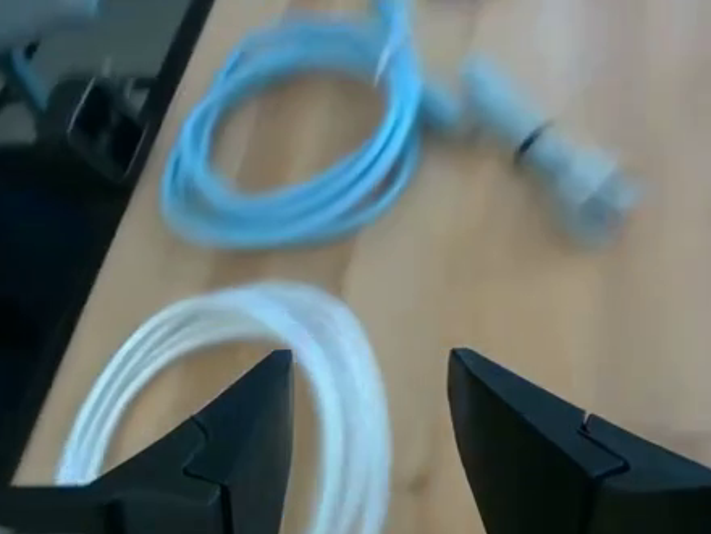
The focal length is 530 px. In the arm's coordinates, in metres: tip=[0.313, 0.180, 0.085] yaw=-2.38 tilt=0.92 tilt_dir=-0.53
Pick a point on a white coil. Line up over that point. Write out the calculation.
White coil: at (336, 381)
Spot straight below the gripper: (456, 465)
Gap right in the picture ≈ -0.040 m
Gap up in the picture ≈ 0.031 m
Picture right, in the arm's axes = (cos(yaw), sin(yaw)) = (cos(-2.38), sin(-2.38)) = (-0.724, -0.690)
Picture up, in the arm's axes = (-sin(yaw), cos(yaw)) = (0.690, -0.724)
Move = gap right * picture right + gap up * picture up = -0.040 * (-0.724, -0.690) + 0.031 * (0.690, -0.724) = (0.050, 0.005) m
Goal = tip + move = (0.313, 0.180) + (0.050, 0.005) = (0.363, 0.185) m
Length of the move = sqrt(0.050^2 + 0.005^2) = 0.050 m
Lined up already (within 0.02 m)? 0.050 >= 0.02, so no
